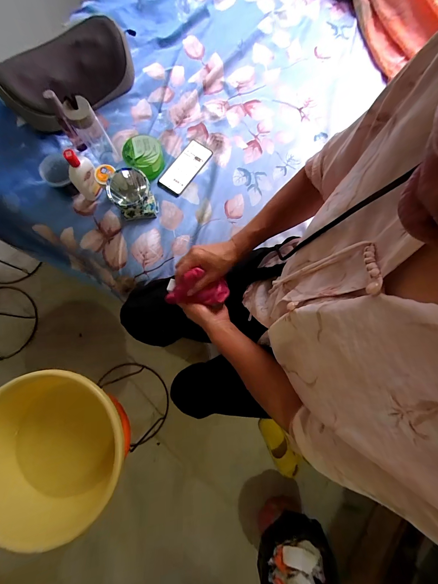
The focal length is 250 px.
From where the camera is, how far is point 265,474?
1042 mm

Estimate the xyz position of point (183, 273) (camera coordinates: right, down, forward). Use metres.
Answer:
(-0.066, -0.033, 0.472)

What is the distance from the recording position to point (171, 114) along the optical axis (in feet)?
2.381

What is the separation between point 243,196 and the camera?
2.240 ft

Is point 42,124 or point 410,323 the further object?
point 42,124

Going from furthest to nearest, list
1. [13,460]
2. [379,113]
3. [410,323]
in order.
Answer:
[13,460], [379,113], [410,323]

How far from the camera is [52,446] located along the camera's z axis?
0.688 m

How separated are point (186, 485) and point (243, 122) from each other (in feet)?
4.544

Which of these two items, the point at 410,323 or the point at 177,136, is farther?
the point at 177,136

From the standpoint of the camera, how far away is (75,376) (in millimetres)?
624

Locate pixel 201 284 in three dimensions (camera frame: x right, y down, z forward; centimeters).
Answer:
(-3.4, -1.4, 48.3)

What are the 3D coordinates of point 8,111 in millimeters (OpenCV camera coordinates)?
(-565, -484, 687)

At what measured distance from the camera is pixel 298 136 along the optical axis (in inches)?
28.03

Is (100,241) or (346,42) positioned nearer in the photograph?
(100,241)

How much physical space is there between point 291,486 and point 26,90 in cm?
155.0

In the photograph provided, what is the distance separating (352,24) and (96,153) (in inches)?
34.70

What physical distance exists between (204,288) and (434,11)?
100.2cm

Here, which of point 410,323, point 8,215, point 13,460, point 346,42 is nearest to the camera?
point 410,323

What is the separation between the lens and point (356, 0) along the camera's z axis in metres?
0.775

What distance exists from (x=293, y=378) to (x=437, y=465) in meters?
0.175

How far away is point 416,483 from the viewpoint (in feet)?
0.530

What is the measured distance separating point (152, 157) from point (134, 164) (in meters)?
0.052

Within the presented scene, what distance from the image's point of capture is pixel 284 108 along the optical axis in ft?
2.381
